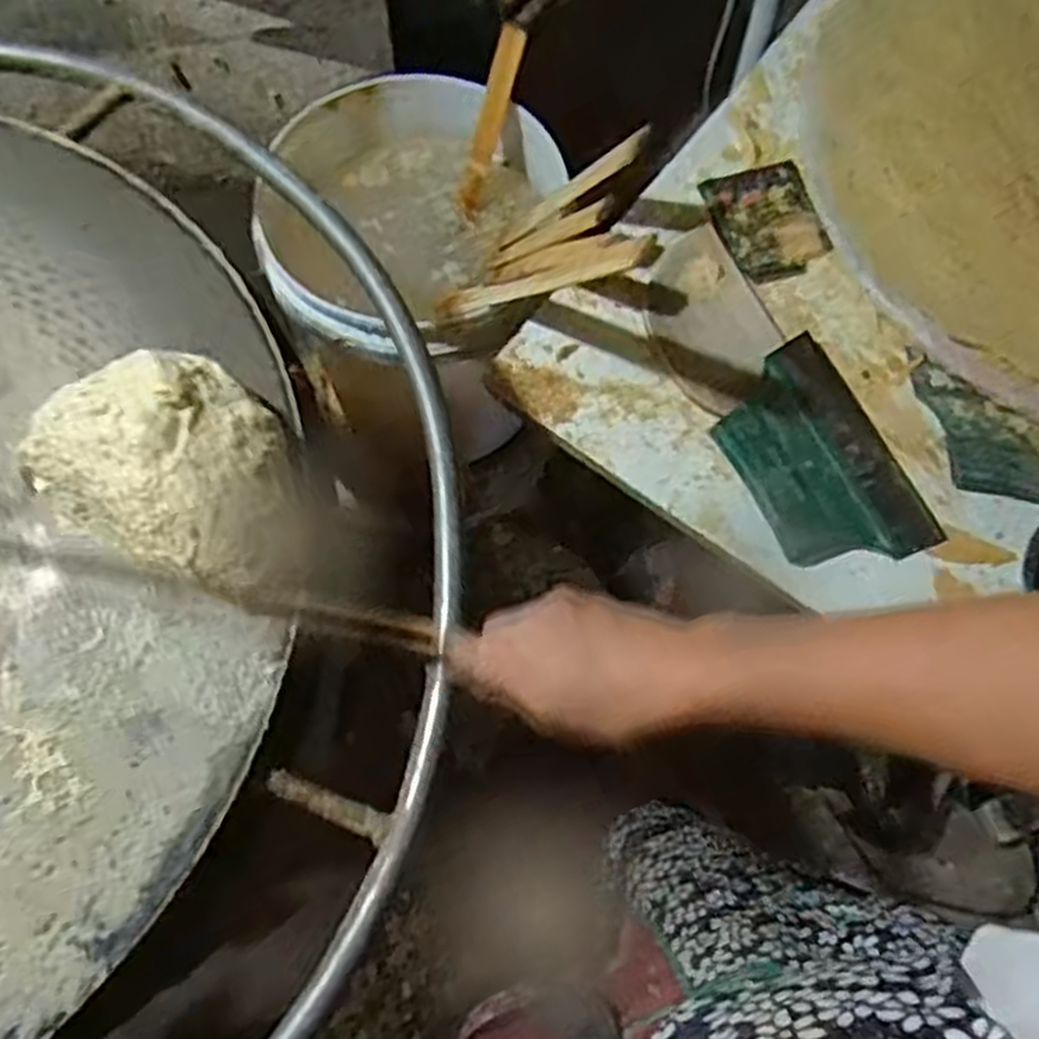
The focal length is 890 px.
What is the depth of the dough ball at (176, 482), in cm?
48.5
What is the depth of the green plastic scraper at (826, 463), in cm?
70.3
